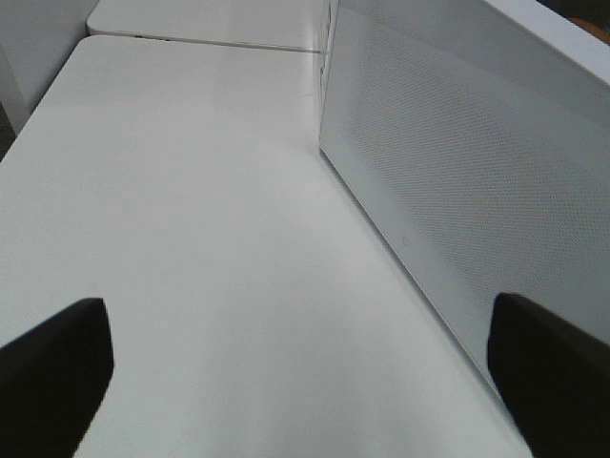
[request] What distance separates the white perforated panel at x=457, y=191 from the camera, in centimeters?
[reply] Roughly 35 centimeters.
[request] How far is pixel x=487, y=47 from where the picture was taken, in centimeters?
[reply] Roughly 29 centimeters from the viewpoint.
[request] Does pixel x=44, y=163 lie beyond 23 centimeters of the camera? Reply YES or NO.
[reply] YES
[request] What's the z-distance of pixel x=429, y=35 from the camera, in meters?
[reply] Around 0.33 meters.
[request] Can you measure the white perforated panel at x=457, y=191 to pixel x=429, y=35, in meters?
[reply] My estimate is 0.11 meters.
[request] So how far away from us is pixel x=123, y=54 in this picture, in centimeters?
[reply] 66 centimeters, roughly.
